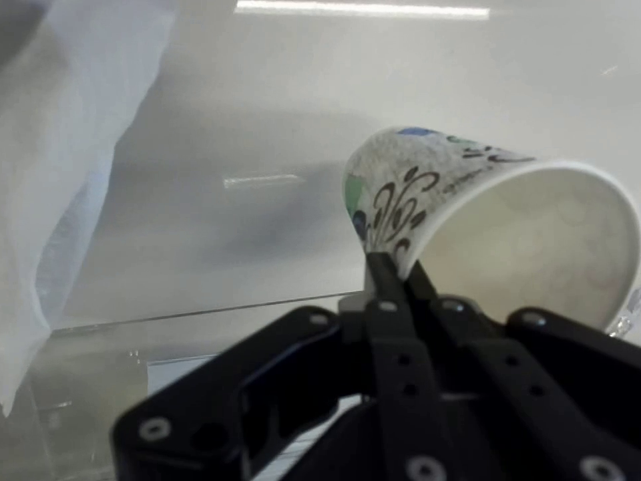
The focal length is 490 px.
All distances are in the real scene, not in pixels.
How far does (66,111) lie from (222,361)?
3.63 inches

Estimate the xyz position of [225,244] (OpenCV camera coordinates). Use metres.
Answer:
(-0.055, 0.003, 0.280)

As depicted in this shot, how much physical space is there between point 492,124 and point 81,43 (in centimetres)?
24.4

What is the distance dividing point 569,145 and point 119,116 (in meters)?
0.30

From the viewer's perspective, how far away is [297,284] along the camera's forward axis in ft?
1.01

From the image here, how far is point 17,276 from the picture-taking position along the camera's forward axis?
16.3cm

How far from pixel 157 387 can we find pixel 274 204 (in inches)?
4.82

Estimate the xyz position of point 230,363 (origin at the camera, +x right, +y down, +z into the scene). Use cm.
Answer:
(-1.9, 2.6, 10.2)

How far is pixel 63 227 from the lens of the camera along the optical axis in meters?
0.15

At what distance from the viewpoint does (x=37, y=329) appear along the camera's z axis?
15.6cm

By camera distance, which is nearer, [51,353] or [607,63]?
[51,353]

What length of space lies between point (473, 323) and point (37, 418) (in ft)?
0.91

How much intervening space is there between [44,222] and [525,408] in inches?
5.46

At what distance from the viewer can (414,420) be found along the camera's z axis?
7.9 cm

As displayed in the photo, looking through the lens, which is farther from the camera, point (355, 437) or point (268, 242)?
point (268, 242)

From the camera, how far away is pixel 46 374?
276mm

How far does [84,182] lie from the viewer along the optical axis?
135 millimetres

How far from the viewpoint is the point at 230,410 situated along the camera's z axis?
0.295ft

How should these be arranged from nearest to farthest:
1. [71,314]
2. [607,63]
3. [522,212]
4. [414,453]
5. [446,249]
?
[414,453] < [522,212] < [446,249] < [71,314] < [607,63]

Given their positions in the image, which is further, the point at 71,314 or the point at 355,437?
the point at 71,314

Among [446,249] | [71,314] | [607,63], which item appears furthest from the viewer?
[607,63]

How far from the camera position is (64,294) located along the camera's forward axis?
168 mm

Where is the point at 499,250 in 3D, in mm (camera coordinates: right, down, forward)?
(75, 4, 209)
